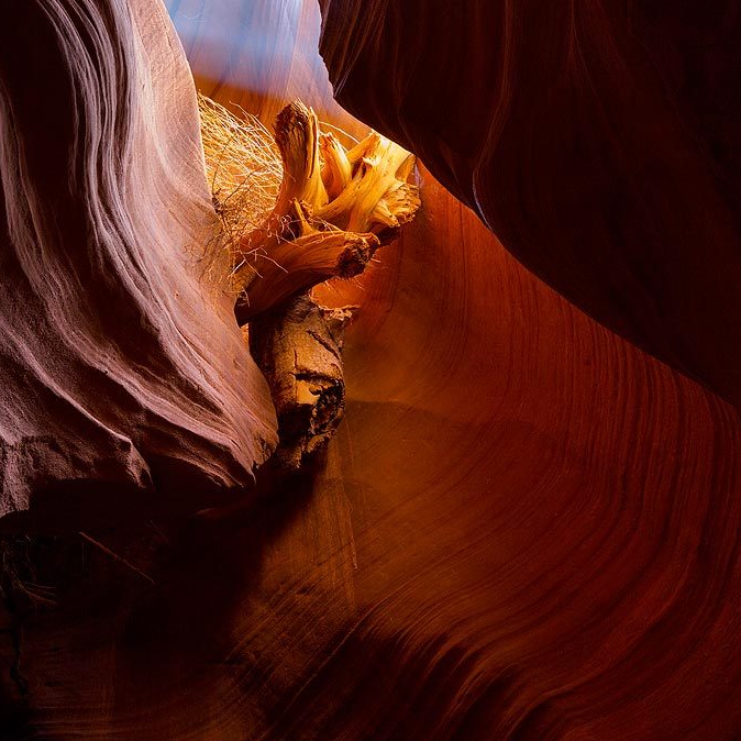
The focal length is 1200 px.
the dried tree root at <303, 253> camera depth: 3.70 metres
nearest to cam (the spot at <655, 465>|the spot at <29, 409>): the spot at <29, 409>
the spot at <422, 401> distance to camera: 3.96 metres
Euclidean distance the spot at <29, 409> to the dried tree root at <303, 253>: 1.26 metres
